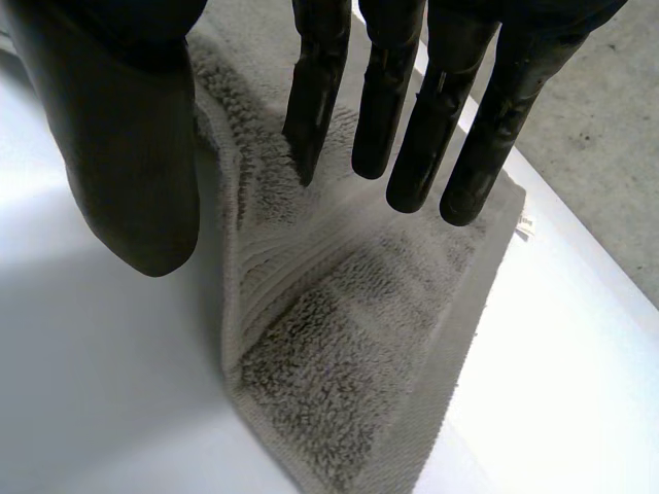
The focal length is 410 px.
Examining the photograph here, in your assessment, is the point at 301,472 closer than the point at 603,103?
Yes

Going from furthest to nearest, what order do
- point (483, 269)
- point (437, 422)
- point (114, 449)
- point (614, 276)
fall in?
1. point (614, 276)
2. point (483, 269)
3. point (437, 422)
4. point (114, 449)

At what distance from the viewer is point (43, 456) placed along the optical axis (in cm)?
9.4

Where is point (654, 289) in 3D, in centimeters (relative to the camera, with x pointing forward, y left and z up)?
(55.2, -45.1, -6.3)

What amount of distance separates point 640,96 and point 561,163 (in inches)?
4.66

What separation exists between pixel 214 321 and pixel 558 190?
1.995 ft

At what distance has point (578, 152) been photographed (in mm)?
573

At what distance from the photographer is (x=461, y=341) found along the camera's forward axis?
0.671 feet

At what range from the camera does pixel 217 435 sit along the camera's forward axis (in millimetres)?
116

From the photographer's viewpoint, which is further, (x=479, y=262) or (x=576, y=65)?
(x=576, y=65)

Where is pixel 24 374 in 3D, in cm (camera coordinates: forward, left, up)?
(10.0, 7.5, -3.3)

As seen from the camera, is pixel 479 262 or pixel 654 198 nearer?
pixel 479 262

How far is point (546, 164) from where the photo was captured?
1.973 feet

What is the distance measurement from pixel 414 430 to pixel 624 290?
0.448 meters

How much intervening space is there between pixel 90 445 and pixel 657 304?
2.248ft

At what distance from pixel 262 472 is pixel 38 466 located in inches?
2.20

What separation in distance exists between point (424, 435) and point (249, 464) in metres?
0.074

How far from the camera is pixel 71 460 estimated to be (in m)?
0.096

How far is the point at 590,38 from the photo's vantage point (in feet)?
1.770

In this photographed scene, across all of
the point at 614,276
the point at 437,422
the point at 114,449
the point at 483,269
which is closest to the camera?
the point at 114,449

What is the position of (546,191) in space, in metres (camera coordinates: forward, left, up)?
(0.565, -0.309, 0.073)

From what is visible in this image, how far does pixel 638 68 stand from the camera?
1.692 feet

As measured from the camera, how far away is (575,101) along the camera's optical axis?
56.4 centimetres
